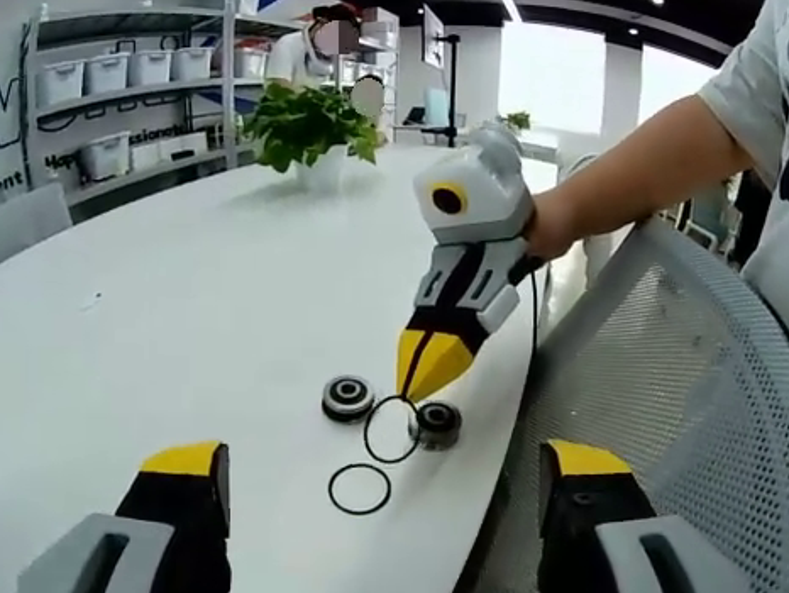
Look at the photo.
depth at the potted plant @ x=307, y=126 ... 32 in.
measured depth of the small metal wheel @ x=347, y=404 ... 11 in.
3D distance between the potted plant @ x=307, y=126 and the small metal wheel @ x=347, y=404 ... 29 in.
